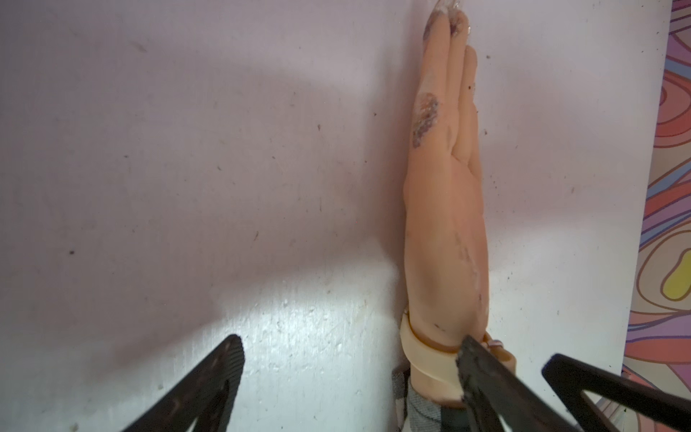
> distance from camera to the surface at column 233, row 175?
Somewhere near 10.4 cm.
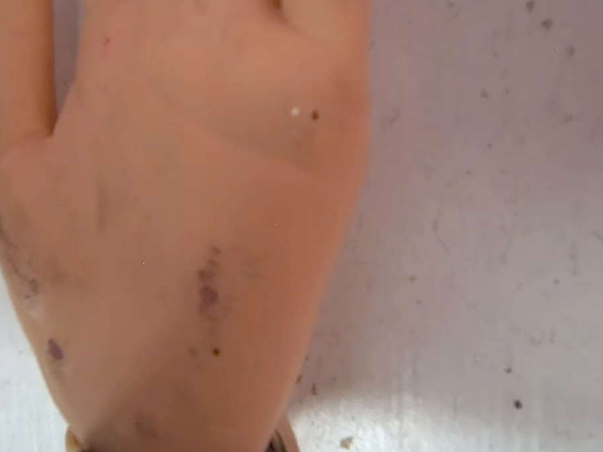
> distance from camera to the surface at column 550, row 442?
Somewhere near 13.0 cm.
